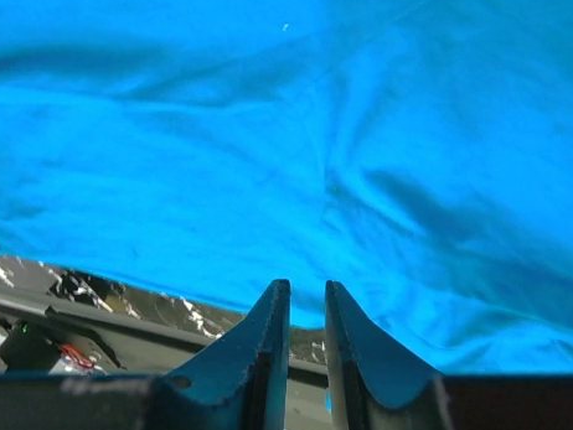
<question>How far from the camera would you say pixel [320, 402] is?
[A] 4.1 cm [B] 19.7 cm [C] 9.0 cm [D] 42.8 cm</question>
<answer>D</answer>
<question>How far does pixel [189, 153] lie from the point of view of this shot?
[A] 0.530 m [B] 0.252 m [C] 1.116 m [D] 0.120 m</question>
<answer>B</answer>
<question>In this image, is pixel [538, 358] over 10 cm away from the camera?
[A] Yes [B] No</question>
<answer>A</answer>
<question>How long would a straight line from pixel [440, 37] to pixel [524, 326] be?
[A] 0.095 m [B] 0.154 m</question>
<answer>B</answer>
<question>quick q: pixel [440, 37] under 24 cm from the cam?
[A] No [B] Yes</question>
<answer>B</answer>
